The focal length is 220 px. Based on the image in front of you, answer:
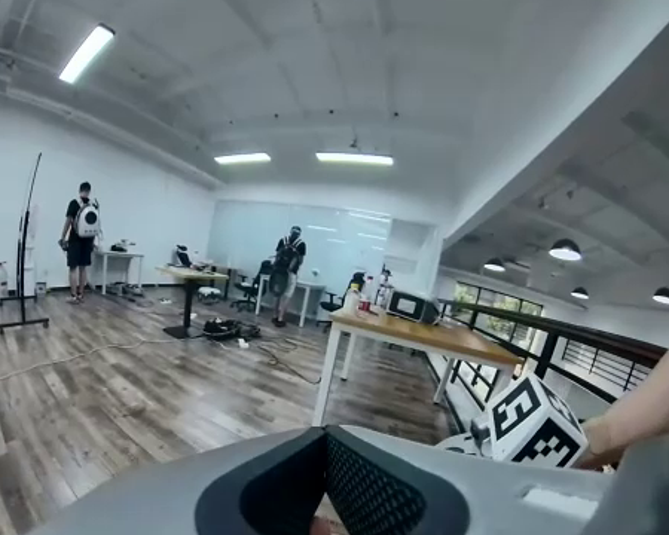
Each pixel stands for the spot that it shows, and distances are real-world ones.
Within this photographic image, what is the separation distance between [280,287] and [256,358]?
1.541 metres

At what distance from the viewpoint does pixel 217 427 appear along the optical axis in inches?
38.37

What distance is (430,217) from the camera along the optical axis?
168.25 inches

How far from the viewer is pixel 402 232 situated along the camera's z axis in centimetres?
462.0

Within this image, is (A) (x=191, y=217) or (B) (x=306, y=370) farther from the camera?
(A) (x=191, y=217)

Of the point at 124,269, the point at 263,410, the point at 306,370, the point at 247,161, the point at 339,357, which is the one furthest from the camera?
the point at 247,161

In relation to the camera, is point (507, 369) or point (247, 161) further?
point (247, 161)

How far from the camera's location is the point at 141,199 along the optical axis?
3771 mm

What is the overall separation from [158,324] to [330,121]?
4180 millimetres

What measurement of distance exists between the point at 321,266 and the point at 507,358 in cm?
396.0

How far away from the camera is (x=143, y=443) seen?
66.8 cm

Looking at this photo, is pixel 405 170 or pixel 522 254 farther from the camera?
pixel 522 254

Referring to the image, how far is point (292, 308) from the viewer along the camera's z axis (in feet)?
15.657

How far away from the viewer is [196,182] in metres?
5.089

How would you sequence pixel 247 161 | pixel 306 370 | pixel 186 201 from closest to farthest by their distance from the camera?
1. pixel 306 370
2. pixel 186 201
3. pixel 247 161

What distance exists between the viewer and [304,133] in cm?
409.5

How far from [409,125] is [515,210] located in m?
3.023

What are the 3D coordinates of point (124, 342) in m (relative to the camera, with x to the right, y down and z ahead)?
(-2.037, 0.631, 1.589)

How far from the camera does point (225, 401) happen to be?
1232 millimetres

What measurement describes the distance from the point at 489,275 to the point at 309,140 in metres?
5.988

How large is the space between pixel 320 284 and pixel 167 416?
3771 millimetres

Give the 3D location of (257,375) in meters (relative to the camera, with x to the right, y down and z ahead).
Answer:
(-0.665, 0.915, 1.720)

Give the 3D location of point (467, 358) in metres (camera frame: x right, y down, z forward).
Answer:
(0.658, 0.423, 0.947)
